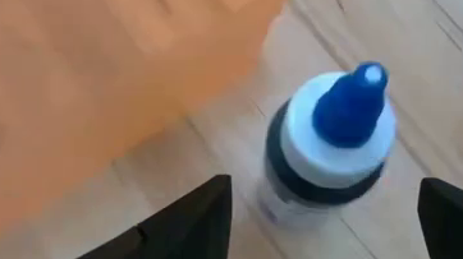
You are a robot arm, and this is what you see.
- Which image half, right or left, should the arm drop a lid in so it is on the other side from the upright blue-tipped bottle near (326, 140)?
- Left
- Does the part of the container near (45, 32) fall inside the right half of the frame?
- No
